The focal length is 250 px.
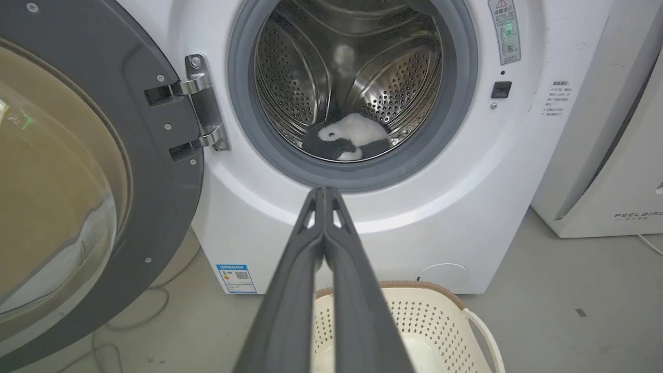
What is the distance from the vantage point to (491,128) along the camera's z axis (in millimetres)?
371

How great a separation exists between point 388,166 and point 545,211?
25.82 inches

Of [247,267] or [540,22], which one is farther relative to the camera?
[247,267]

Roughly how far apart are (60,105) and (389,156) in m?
0.432

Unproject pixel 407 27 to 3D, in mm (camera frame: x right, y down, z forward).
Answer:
(203, -391, 635)

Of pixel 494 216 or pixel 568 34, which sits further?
pixel 494 216

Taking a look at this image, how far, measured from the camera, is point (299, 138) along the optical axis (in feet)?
1.814

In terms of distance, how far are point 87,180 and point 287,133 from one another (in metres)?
0.337

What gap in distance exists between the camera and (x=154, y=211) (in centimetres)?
33.6

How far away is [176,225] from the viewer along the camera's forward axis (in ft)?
1.204

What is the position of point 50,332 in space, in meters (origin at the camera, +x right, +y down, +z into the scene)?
(-0.344, 0.190, 0.290)

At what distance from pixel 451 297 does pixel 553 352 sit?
0.929 ft

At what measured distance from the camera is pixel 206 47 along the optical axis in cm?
33.0

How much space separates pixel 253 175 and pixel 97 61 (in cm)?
24.8

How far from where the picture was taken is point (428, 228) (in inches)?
18.01

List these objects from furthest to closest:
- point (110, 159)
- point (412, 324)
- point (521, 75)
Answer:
point (412, 324) > point (521, 75) > point (110, 159)

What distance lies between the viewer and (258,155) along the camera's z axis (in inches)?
16.48

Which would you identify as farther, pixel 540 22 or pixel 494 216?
pixel 494 216

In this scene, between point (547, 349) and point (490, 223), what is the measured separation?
0.313 m

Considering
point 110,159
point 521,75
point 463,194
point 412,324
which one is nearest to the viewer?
point 110,159

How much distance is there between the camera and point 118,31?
0.817 feet

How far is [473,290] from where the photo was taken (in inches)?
22.17

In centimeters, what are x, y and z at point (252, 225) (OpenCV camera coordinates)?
(-14.1, 8.4, 47.3)
